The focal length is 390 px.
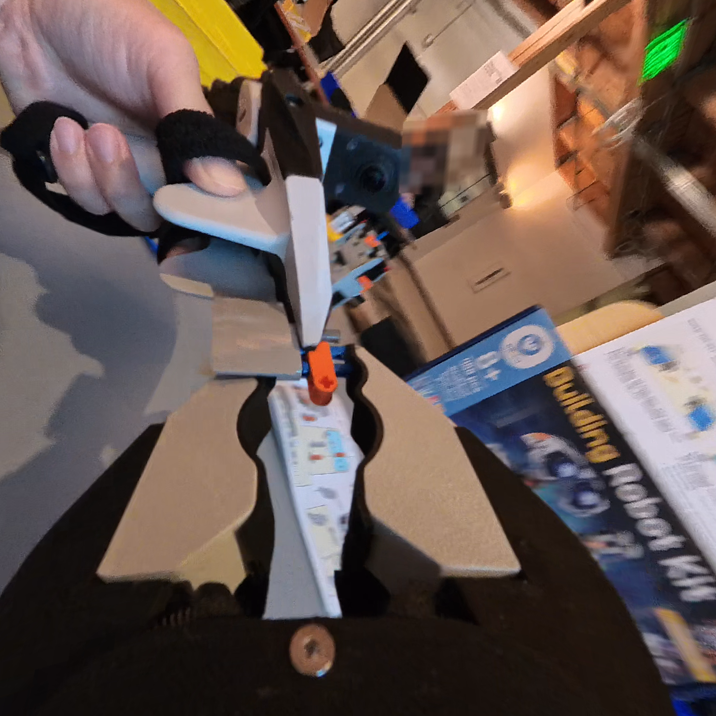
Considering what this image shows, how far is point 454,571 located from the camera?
0.063 meters

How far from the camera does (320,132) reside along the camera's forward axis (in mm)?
223

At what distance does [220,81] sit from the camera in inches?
8.49

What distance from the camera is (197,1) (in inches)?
18.58

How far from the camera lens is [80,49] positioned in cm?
14.1

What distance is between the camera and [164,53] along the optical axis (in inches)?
5.52

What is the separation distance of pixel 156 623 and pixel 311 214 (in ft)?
0.410

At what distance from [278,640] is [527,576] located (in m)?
0.040

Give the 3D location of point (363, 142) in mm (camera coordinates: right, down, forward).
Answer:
(0, -120, 229)

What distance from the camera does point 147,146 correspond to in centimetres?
16.3

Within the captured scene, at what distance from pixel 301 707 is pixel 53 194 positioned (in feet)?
0.673

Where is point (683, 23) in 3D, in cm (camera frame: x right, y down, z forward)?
(235.5, -245.7, 334.4)

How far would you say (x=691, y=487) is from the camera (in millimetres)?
453

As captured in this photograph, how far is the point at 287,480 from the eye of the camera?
28.6cm

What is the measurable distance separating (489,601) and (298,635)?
0.097 ft

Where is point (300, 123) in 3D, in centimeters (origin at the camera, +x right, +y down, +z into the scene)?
(-2.4, -8.8, 15.2)

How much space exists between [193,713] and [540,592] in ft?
0.168
